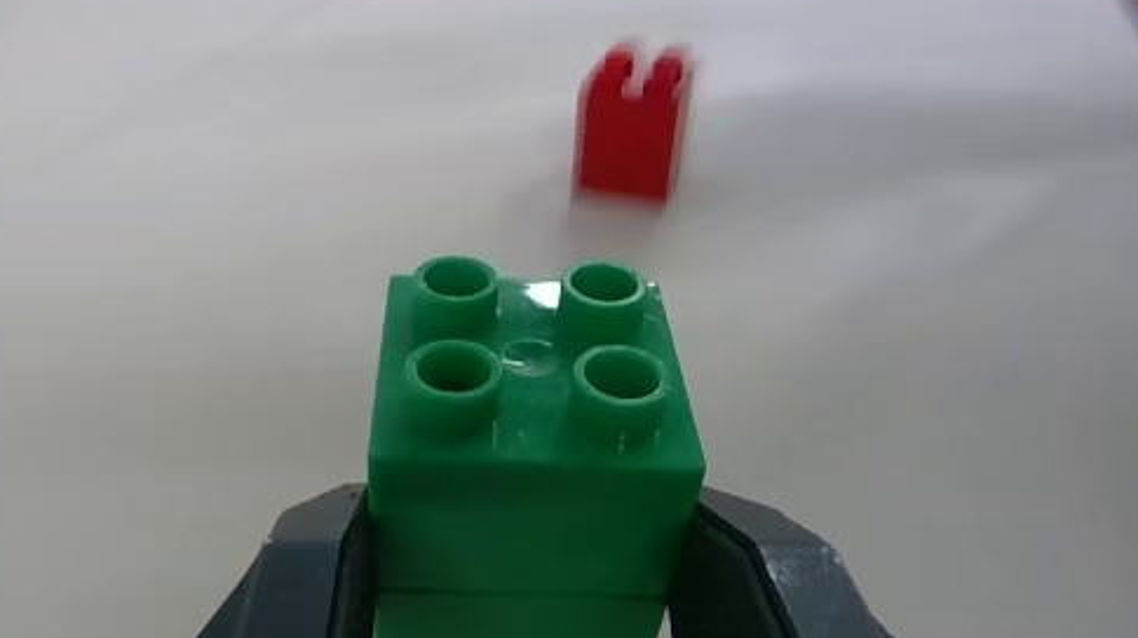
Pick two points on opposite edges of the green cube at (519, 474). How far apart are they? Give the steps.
Actual size ≈ 3.1 cm
Edges: (368, 470), (703, 481)
Apparent size = √((703 − 368)² + (481 − 470)²) = 335 px
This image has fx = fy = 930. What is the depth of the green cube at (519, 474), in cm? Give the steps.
Depth = focal length × actual size / apparent size = 930 × 3.1 / 335 = 8.6 cm
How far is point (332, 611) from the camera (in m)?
0.072
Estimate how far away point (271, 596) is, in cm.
7.3
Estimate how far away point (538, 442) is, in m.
0.087
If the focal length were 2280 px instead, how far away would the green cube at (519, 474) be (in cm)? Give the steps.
Depth = focal length × actual size / apparent size = 2280 × 3.1 / 335 = 21.1 cm
